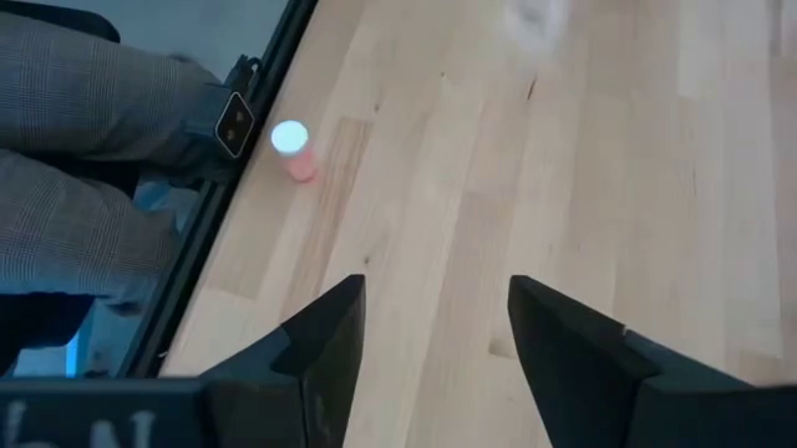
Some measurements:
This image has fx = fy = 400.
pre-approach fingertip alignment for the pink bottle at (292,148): 0.09 m left; 0.00 m up
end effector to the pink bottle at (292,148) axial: 0.20 m
